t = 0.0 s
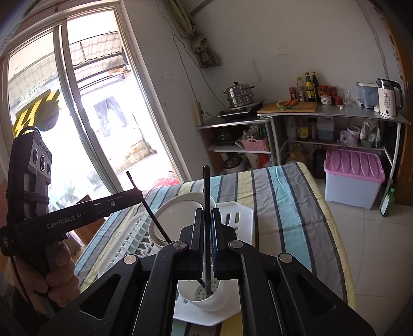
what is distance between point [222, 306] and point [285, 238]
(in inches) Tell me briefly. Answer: Around 7.0 inches.
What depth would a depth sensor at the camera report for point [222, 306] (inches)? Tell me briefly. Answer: 7.2 inches.
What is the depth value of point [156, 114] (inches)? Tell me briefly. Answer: About 52.1 inches from the camera.
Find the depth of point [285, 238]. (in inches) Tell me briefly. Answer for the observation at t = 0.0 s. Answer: Roughly 10.7 inches.
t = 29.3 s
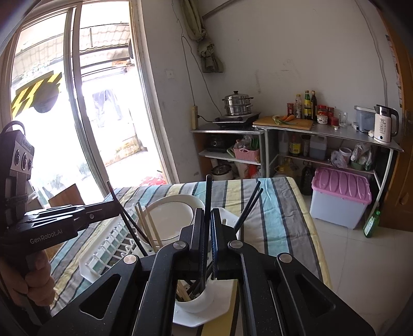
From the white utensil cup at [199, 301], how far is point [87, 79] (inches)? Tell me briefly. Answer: Roughly 133.0 inches in a straight line.
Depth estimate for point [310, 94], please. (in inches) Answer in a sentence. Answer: Point [310, 94] sits about 40.9 inches away.
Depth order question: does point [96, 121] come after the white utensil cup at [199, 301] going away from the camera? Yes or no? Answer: yes
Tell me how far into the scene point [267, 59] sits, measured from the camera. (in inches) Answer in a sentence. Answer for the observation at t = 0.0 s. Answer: I'd estimate 44.2 inches.
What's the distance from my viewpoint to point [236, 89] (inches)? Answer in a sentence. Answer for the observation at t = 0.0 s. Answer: I'd estimate 47.7 inches.
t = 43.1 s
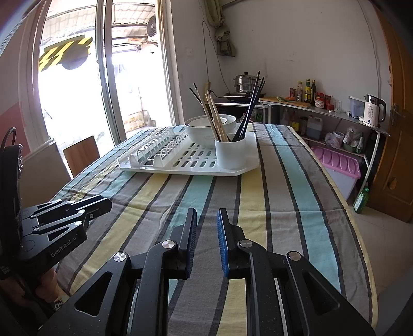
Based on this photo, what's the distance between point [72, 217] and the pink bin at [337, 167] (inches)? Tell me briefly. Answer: roughly 57.8 inches
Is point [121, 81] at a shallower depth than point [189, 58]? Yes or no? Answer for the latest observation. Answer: no
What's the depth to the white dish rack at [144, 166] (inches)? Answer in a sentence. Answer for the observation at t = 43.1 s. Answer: The white dish rack at [144, 166] sits about 15.6 inches away.
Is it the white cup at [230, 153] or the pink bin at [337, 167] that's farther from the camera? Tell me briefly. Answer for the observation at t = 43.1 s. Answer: The pink bin, I'd say.
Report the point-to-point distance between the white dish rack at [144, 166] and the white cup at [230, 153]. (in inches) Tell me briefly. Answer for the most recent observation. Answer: About 8.9 inches apart.
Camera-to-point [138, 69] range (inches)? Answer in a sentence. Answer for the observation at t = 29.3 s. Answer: I'd estimate 44.3 inches.
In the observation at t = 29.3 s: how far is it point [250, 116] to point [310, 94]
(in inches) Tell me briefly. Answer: About 24.5 inches, straight-line.
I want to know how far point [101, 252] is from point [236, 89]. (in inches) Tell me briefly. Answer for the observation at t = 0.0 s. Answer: Roughly 55.7 inches.
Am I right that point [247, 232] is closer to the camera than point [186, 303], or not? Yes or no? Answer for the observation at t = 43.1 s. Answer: no
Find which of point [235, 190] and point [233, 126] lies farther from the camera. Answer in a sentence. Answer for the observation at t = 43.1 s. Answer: I'd go with point [233, 126].
